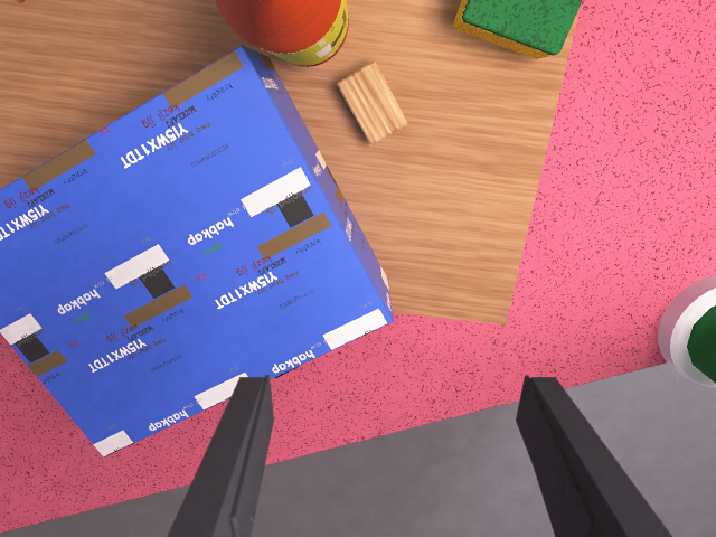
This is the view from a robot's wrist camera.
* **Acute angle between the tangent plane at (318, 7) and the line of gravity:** 24 degrees
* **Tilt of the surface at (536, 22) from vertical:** 90 degrees
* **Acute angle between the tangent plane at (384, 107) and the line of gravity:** 90 degrees
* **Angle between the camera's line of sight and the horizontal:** 71 degrees
